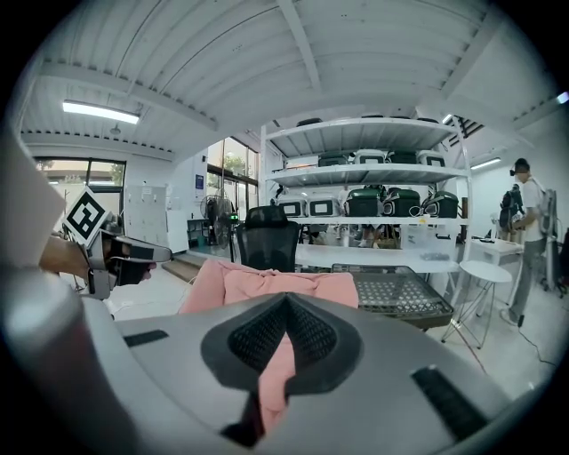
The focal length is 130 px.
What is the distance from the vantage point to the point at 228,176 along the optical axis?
16.960 feet

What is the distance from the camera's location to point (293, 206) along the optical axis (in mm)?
1398

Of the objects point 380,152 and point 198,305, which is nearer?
point 198,305

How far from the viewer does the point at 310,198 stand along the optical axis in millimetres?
1352

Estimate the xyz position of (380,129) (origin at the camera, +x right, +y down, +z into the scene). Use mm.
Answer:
(872, -922, 948)

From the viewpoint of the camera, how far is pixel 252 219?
42.96 inches

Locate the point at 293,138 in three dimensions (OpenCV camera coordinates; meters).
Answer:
(0.065, -0.937, 1.264)

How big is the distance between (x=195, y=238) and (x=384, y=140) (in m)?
4.655

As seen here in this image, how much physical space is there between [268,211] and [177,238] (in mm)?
3172

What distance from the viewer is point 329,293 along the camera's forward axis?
0.386m

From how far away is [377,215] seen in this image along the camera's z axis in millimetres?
1063

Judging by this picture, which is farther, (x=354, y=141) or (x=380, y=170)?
(x=354, y=141)

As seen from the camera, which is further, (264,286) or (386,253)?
(386,253)

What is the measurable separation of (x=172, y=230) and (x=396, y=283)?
160.46 inches

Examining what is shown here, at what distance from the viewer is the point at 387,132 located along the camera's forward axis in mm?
974

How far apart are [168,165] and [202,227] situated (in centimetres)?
207.0

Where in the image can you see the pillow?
(277,369)

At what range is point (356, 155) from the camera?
1.146 metres
